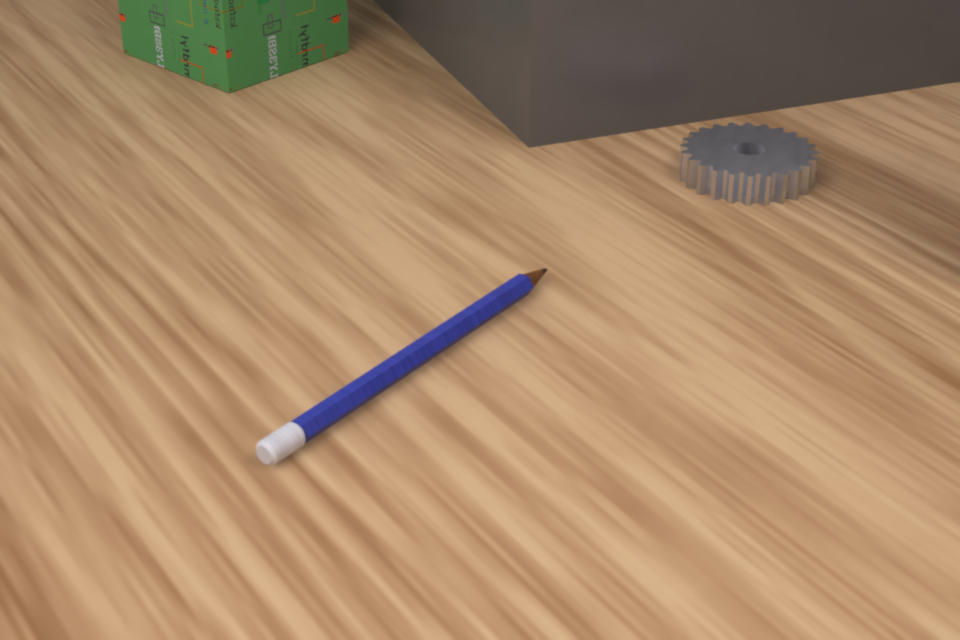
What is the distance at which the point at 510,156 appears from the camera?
61.3 centimetres

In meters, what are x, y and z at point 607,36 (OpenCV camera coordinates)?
(0.048, -0.107, 0.610)

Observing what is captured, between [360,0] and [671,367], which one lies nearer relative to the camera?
[671,367]

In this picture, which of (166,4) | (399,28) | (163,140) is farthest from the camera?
(399,28)

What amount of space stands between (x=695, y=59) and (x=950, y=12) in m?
0.12

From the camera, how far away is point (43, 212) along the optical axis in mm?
568

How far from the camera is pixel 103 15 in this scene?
755mm

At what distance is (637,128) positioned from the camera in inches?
24.97

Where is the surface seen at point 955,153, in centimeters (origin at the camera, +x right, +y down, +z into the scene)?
(18.2, -6.4, 61.7)

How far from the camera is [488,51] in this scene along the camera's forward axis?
2.107 ft

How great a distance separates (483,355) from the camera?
482 millimetres

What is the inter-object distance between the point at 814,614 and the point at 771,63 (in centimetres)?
31.8

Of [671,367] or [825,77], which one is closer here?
[671,367]

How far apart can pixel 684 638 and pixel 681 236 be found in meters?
0.21

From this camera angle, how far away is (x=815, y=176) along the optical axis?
586mm

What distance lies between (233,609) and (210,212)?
22.0 centimetres

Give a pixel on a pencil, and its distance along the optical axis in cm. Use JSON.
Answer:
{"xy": [393, 369], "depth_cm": 46.3}

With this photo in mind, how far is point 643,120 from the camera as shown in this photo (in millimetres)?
634
